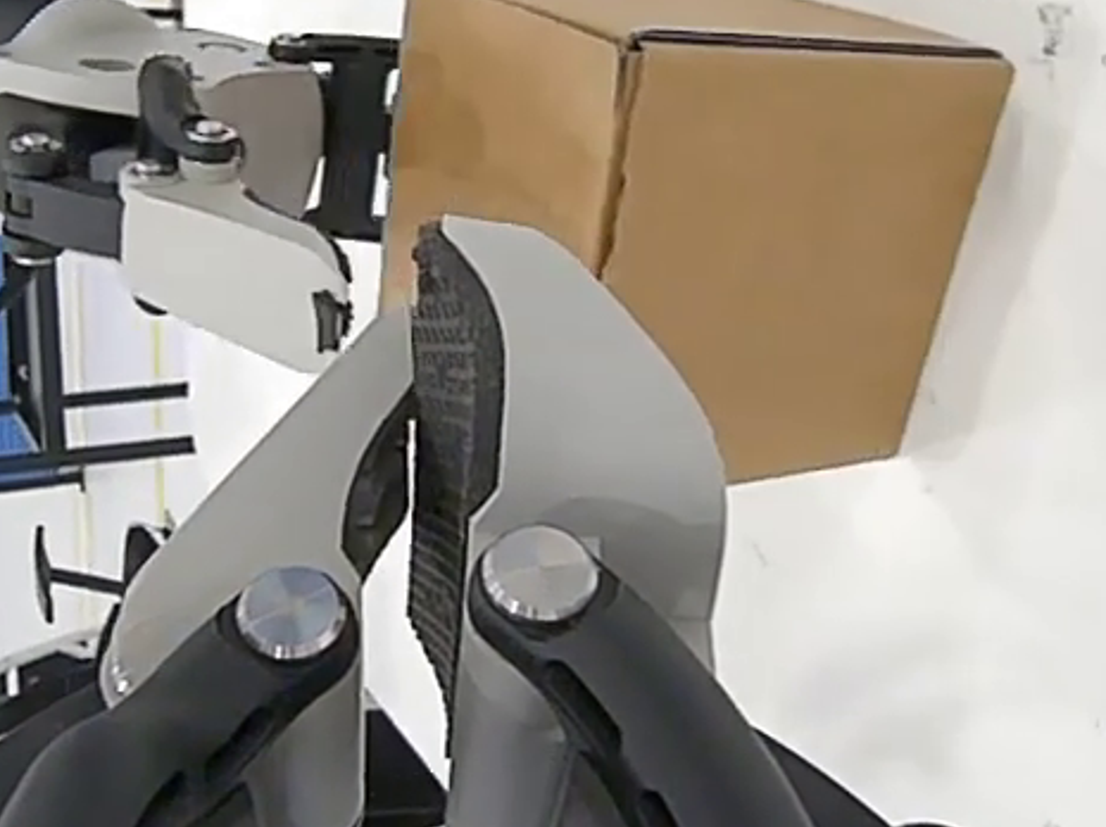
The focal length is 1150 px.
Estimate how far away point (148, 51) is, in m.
0.249
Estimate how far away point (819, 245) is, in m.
0.195
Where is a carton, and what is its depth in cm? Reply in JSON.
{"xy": [743, 226], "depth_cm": 18.7}
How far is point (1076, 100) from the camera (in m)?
0.185
